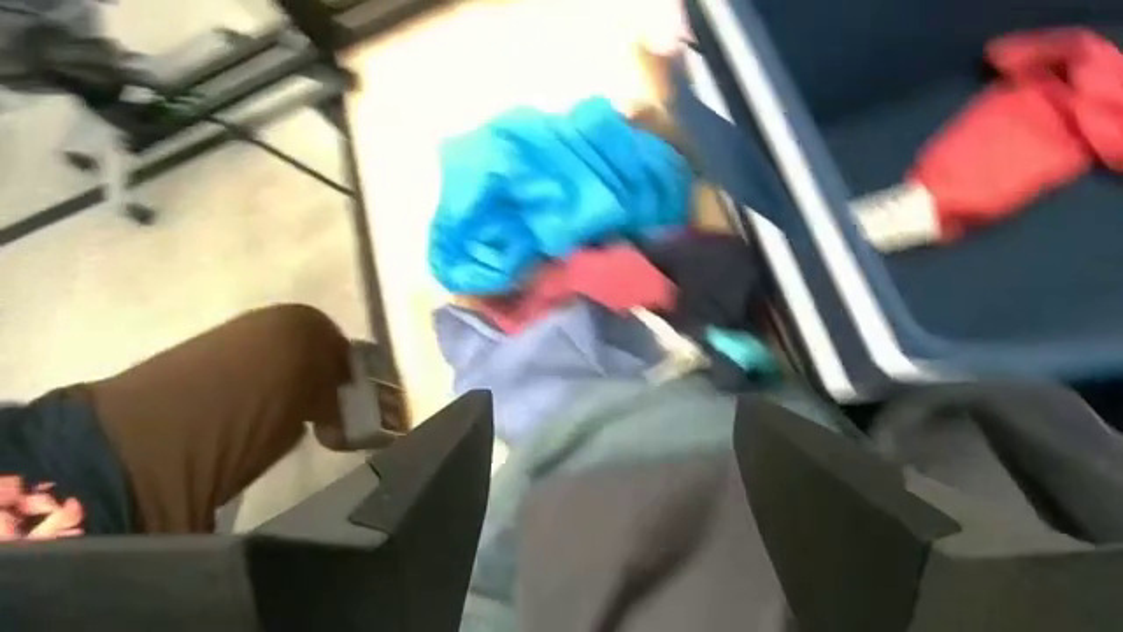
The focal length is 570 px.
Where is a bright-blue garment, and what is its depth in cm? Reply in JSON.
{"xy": [558, 181], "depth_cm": 41.0}
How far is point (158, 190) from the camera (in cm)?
168.2
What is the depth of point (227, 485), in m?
0.577
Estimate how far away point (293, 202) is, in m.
1.522
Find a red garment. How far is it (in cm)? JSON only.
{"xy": [609, 274], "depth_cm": 38.1}
